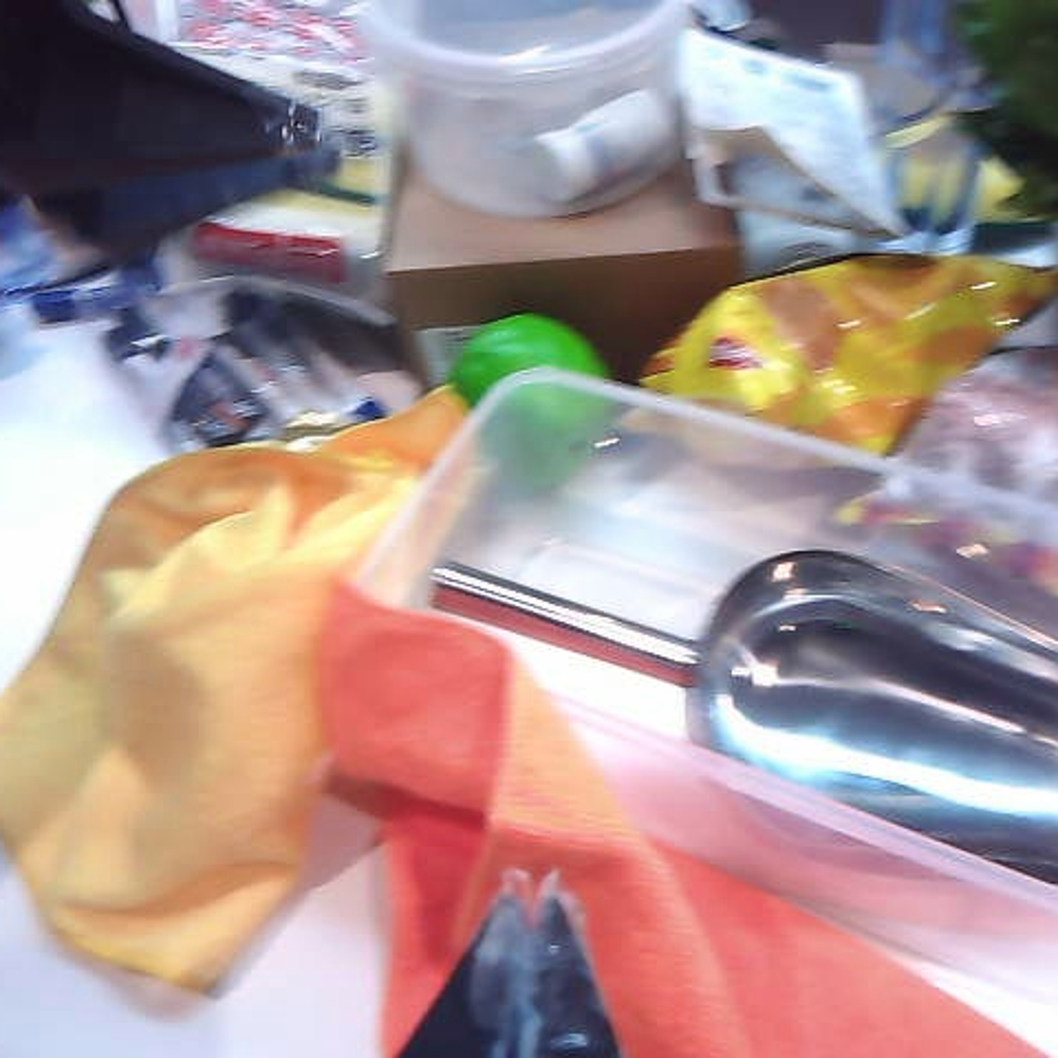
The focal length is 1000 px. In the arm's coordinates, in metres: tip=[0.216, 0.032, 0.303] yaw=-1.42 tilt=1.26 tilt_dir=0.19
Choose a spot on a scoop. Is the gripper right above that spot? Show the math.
Scoop: at (860, 682)
Going straight down, the gripper lands: below the image
Offset right in the image ≈ 0.072 m
Offset up in the image ≈ 0.173 m
Image right, in the arm's axes = (cos(yaw), sin(yaw)) = (cos(-1.42), sin(-1.42)) = (0.150, -0.989)
Image up, in the arm's axes = (-sin(yaw), cos(yaw)) = (0.989, 0.150)
Move = offset right · image right + offset up · image up = 0.072 · (0.150, -0.989) + 0.173 · (0.989, 0.150) = (0.182, -0.045) m
New position = tip + move = (0.216, 0.032) + (0.182, -0.045) = (0.398, -0.013) m
Distance to move = √(0.182² + (-0.045)²) = 0.187 m
Lined up (within 0.02 m)? 0.187 ≥ 0.02, so no
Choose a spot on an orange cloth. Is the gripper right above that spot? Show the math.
Orange cloth: at (847, 1001)
Going straight down, the gripper lands: below the image
Offset right in the image ≈ 0.056 m
Offset up in the image ≈ 0.067 m
Image right, in the arm's axes = (cos(yaw), sin(yaw)) = (cos(-1.42), sin(-1.42)) = (0.150, -0.989)
Image up, in the arm's axes = (-sin(yaw), cos(yaw)) = (0.989, 0.150)
Move = offset right · image right + offset up · image up = 0.056 · (0.150, -0.989) + 0.067 · (0.989, 0.150) = (0.075, -0.045) m
New position = tip + move = (0.216, 0.032) + (0.075, -0.045) = (0.291, -0.013) m
Distance to move = √(0.075² + (-0.045)²) = 0.087 m
Lined up (within 0.02 m)? 0.087 ≥ 0.02, so no
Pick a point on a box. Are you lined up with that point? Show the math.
Box: at (631, 270)
Going straight down, the gripper lands: below the image
Offset right in the image ≈ -0.015 m
Offset up in the image ≈ 0.376 m
Image right, in the arm's axes = (cos(yaw), sin(yaw)) = (cos(-1.42), sin(-1.42)) = (0.150, -0.989)
Image up, in the arm's axes = (-sin(yaw), cos(yaw)) = (0.989, 0.150)
Move = offset right · image right + offset up · image up = -0.015 · (0.150, -0.989) + 0.376 · (0.989, 0.150) = (0.370, 0.071) m
New position = tip + move = (0.216, 0.032) + (0.370, 0.071) = (0.586, 0.103) m
Distance to move = √(0.370² + 0.071²) = 0.377 m
Lined up (within 0.02 m)? 0.377 ≥ 0.02, so no
